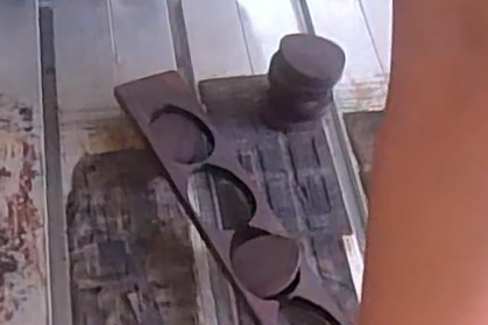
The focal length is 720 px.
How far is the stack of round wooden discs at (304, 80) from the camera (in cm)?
48.4
